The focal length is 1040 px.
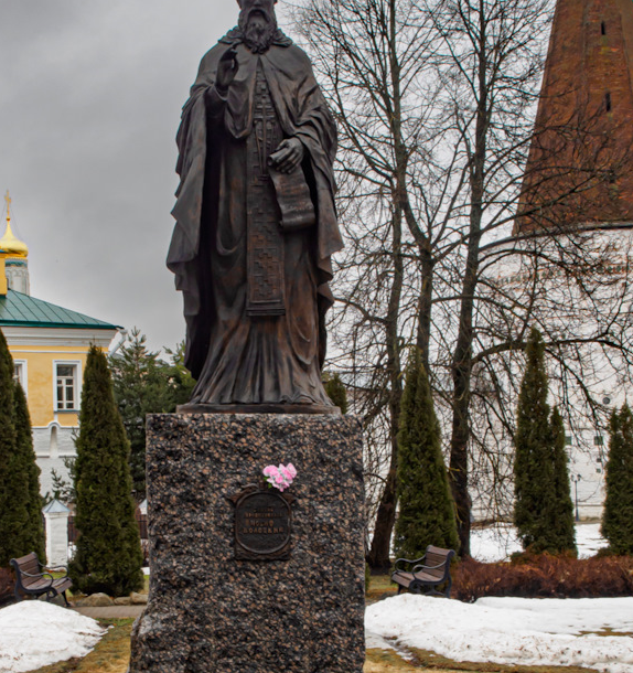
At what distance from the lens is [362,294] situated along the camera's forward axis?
1713 cm

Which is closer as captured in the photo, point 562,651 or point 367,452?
point 562,651

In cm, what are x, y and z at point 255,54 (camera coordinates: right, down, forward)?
(-35, -159, 587)

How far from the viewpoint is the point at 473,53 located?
17947mm

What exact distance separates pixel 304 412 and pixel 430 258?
39.1ft

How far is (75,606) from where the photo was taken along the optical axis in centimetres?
1375

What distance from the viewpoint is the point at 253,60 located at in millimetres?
5838

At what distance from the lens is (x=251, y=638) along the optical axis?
500cm

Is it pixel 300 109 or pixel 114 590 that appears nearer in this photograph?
pixel 300 109

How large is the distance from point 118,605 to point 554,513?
6.62 metres

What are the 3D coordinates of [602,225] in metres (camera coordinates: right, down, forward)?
(5.40, -2.10, 19.90)

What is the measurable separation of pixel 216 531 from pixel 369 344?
487 inches

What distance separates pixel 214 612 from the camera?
16.4ft

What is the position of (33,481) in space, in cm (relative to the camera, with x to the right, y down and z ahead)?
(-415, 213, 1520)

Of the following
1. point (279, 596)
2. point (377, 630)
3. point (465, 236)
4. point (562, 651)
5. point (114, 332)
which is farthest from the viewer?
point (114, 332)

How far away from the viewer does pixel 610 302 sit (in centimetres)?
1750

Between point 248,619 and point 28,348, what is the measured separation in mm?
27243

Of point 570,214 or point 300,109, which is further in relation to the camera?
point 570,214

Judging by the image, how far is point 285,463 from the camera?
5.16 meters

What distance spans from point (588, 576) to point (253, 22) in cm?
1009

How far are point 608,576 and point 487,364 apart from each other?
4.54 m

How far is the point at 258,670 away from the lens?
4.98 meters

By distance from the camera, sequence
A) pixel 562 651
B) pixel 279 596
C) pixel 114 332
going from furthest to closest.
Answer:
pixel 114 332
pixel 562 651
pixel 279 596
